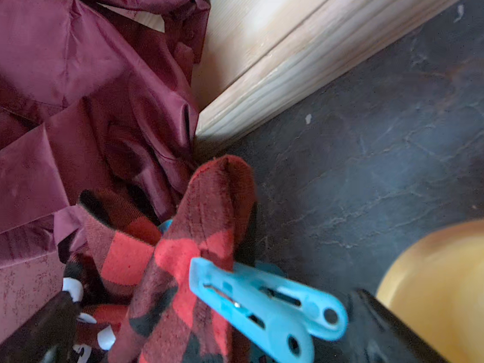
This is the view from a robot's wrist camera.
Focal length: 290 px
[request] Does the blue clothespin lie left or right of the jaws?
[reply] Right
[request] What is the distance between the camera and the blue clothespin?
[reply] About 87 mm
